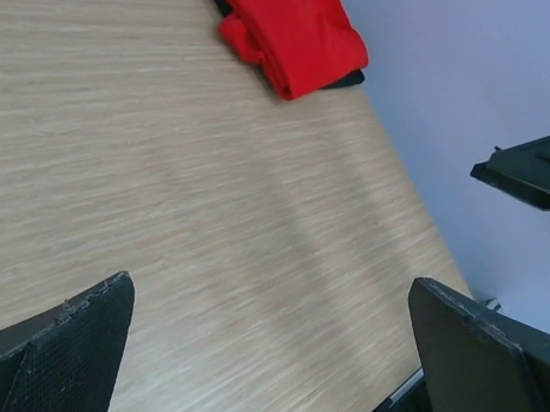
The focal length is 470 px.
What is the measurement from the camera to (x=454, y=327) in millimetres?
112

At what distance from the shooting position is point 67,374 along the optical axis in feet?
0.336

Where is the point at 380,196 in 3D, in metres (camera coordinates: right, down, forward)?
(0.180, -0.016, 0.787)

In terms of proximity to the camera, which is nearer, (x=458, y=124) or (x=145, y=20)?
(x=145, y=20)

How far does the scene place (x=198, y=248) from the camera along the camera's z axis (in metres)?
0.547

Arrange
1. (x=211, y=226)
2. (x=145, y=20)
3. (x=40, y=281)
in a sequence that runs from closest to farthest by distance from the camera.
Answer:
(x=40, y=281) → (x=211, y=226) → (x=145, y=20)

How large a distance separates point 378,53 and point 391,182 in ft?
0.866

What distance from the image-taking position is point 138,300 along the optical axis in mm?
481

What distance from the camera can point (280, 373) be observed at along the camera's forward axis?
0.538 meters

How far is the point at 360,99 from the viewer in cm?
87.2

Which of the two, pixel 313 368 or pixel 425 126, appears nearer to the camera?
pixel 313 368

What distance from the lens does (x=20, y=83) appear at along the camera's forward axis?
1.669ft

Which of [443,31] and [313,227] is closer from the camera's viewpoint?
[313,227]

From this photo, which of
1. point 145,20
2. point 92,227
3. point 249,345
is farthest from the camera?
point 145,20

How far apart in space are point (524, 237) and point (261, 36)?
559mm

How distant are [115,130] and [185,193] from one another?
0.357ft

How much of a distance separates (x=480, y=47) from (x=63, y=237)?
69.5 cm

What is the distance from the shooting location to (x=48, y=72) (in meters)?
0.533

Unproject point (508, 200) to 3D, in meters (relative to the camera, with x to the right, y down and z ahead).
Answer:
(0.408, -0.010, 0.799)

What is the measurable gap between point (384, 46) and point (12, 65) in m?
0.638

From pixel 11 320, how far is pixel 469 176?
0.744 m

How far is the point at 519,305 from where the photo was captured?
83.3cm

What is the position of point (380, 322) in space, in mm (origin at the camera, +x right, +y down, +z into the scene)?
(154, 170, 663)
